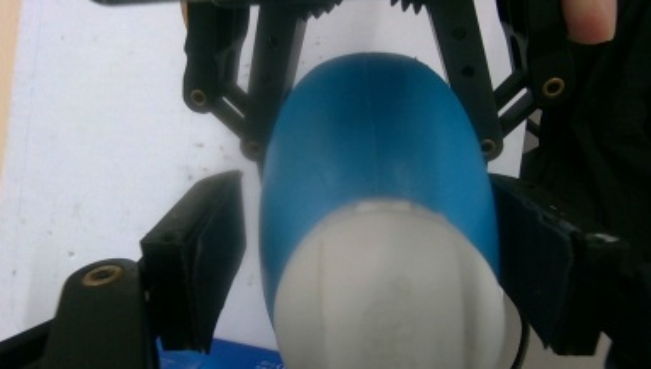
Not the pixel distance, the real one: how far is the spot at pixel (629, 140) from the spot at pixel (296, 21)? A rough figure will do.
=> Approx. 45 cm.
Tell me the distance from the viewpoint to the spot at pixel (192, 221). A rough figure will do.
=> Approx. 9 cm.
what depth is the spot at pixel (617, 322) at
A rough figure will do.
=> Approx. 8 cm.
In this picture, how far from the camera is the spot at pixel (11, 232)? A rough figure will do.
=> Approx. 38 cm.
